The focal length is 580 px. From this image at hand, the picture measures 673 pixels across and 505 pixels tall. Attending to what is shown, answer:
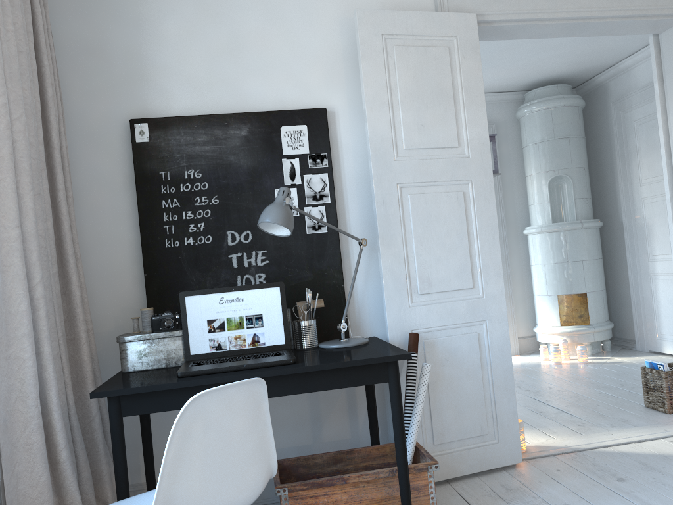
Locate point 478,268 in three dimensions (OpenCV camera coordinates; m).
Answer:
(0.72, 0.03, 2.96)

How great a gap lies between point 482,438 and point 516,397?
1626 millimetres

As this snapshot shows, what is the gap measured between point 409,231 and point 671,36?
2.06m

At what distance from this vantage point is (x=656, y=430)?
10.8ft

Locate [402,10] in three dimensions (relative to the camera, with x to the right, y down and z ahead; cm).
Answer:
(34, -132, 304)

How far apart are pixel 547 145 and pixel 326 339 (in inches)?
158

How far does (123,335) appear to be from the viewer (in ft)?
8.11

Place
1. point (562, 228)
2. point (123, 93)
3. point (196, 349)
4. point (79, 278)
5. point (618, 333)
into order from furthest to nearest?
point (618, 333) → point (562, 228) → point (123, 93) → point (79, 278) → point (196, 349)

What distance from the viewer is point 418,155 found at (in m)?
2.89

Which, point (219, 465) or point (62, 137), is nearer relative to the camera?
point (219, 465)

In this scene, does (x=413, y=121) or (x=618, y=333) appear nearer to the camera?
(x=413, y=121)

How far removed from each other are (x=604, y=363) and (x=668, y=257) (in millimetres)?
1113

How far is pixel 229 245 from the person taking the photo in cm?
282

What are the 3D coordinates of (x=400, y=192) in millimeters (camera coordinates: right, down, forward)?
(314, -343, 2851)

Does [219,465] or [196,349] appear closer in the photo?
[219,465]

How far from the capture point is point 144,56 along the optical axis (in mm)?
2837

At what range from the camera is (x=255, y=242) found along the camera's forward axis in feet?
9.30

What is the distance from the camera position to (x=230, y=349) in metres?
2.49

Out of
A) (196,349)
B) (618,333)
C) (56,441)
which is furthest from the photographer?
(618,333)

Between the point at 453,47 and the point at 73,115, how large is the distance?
191 cm

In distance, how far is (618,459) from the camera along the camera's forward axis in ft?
9.71

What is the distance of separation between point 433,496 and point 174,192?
179 centimetres

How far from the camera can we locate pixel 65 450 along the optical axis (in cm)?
209
